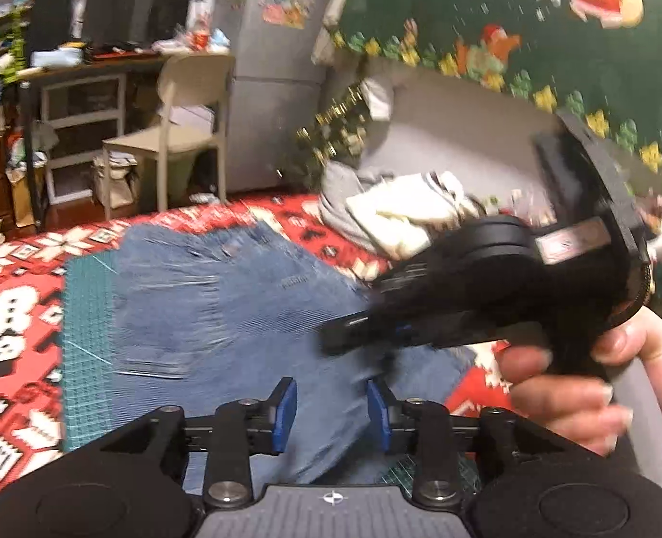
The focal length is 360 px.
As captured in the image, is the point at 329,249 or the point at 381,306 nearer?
the point at 381,306

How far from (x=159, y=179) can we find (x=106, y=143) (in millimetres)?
310

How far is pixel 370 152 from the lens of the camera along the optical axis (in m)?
1.68

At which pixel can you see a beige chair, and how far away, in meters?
[194, 80], 0.951 meters

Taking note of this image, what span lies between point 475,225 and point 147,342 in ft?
0.93

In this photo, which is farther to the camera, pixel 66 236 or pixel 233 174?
pixel 233 174

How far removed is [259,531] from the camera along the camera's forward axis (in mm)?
46

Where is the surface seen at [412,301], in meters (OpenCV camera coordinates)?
(0.035, 0.014, 0.151)

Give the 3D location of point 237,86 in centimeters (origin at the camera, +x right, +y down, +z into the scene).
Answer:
(-43.0, -85.6, 147.0)

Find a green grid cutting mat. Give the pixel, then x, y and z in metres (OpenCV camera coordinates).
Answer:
[88, 324], at (-0.246, 0.049, 0.298)

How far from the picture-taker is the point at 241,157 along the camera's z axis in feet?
5.61

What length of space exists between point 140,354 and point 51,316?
5.39 inches

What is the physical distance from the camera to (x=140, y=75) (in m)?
1.42

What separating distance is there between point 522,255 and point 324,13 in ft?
6.05

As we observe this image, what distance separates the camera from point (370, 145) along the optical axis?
1.67m

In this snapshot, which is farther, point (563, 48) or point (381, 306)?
point (563, 48)

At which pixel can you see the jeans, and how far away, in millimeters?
(239, 314), 333 millimeters

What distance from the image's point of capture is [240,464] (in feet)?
0.22

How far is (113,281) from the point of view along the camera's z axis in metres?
0.36

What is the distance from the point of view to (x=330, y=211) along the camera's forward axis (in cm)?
56.1
